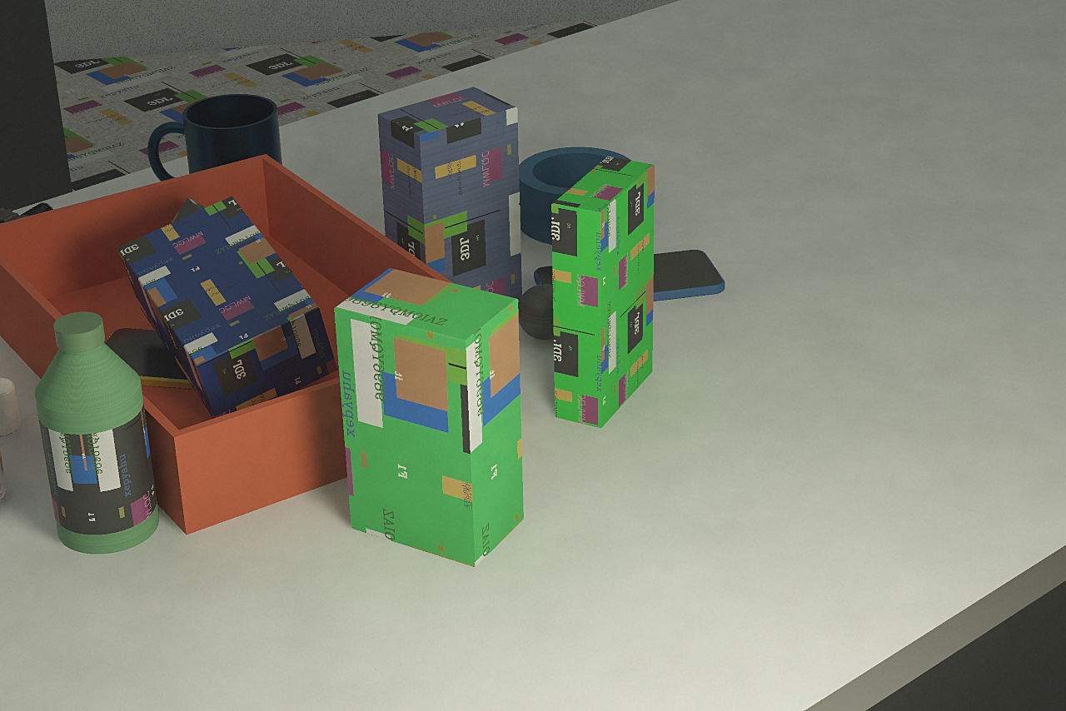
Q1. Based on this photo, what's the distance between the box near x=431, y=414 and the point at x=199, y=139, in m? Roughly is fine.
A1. My estimate is 0.6 metres.

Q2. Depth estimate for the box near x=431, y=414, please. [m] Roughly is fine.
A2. About 1.2 metres from the camera.

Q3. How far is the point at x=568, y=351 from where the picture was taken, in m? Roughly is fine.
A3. That's 1.4 metres.

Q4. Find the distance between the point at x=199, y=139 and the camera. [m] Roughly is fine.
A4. Maybe 1.7 metres.

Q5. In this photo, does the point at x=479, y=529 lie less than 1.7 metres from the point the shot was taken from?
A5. yes

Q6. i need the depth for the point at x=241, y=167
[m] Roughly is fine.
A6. Approximately 1.6 metres.

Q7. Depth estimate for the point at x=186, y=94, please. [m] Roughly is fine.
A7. Approximately 4.3 metres.

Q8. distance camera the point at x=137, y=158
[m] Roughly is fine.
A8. Depth: 4.0 metres.

